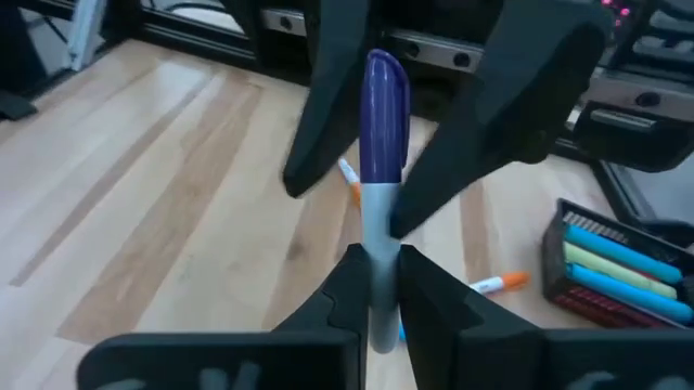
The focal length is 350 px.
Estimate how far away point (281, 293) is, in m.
0.295
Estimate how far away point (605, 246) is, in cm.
36.9
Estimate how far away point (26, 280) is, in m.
0.259
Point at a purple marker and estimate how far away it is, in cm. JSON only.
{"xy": [384, 135], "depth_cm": 9.4}
